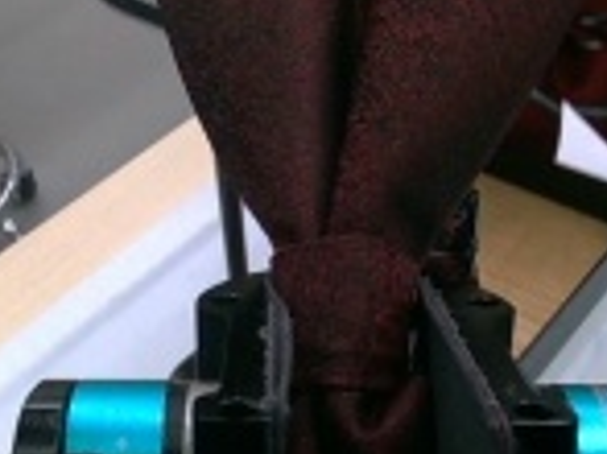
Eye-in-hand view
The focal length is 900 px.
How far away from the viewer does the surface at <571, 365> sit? Roughly 35.3 centimetres.
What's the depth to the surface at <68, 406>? About 8.4 centimetres.
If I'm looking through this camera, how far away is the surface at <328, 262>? I'd estimate 9.6 centimetres.
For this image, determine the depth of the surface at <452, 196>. 10.3 centimetres from the camera.
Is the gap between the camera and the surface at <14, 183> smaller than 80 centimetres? No.
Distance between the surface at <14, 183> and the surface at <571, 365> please The distance is about 111.2 centimetres.
